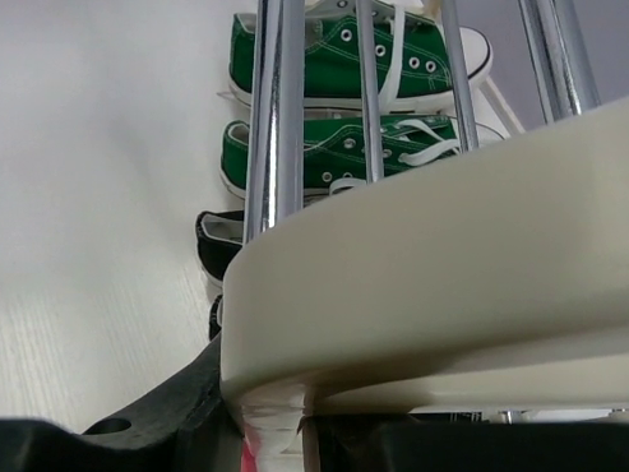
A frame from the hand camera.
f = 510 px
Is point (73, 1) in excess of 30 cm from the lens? Yes.
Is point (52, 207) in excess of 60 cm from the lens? No.
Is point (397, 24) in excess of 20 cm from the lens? Yes.
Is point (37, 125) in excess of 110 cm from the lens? No.
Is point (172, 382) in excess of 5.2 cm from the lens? Yes.
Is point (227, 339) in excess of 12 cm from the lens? No.
